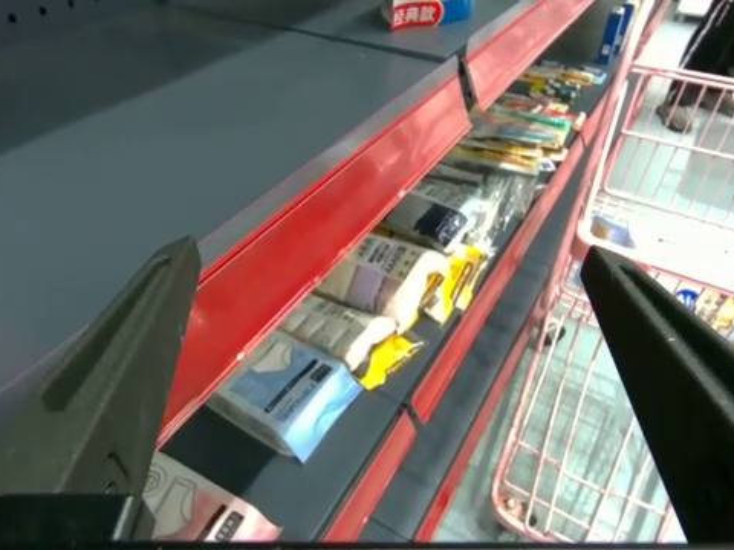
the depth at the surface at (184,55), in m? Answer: 0.381 m from the camera.
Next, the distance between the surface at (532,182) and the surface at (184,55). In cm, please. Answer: That's roughly 77.3 cm.
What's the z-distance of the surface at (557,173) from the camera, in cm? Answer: About 106.5 cm from the camera.
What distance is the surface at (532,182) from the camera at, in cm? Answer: That's 100.4 cm.
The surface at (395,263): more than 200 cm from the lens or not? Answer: no
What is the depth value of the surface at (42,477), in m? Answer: It's 0.070 m away.
